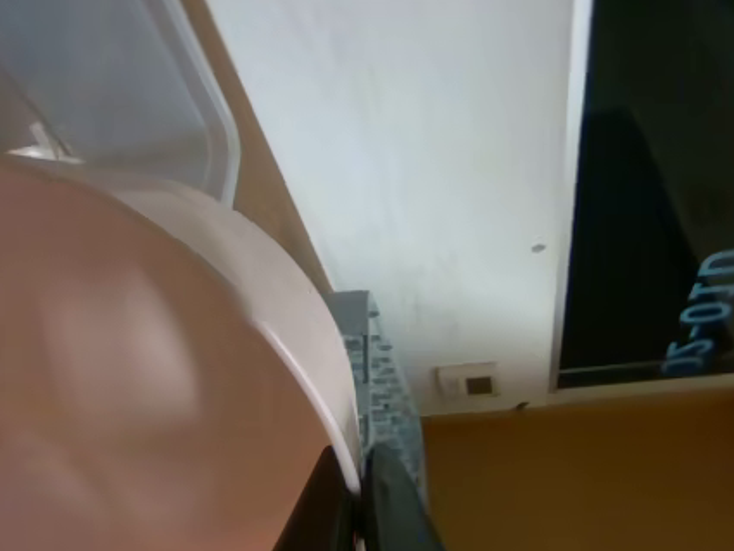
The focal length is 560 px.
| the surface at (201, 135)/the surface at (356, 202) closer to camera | The surface at (201, 135) |
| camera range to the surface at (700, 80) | 0.652 m |
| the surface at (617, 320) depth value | 1.037 m |
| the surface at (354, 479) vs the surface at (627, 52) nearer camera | The surface at (354, 479) |
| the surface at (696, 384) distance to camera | 1.250 m |
